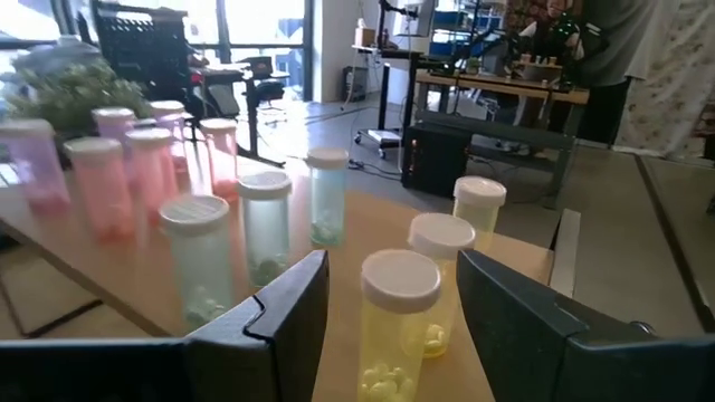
**If you cut the photo in half but wanted to keep the cap at <480, 191>, which half would you keep, left or right?
(a) left
(b) right**
b

**Which side of the cap at <480, 191> would you tap to send it toward the middle of the picture, left or right?
(a) left
(b) right**
b

**If the cap at <480, 191> is ranked as less distant from the camera than the yellow bottle at <400, 274>, is that ranking correct or wrong?
(a) wrong
(b) correct**
a

**Suppose a radar at the camera lens pinged once. Would the echo off the cap at <480, 191> arrive before the echo off the yellow bottle at <400, 274>?
(a) yes
(b) no**
b

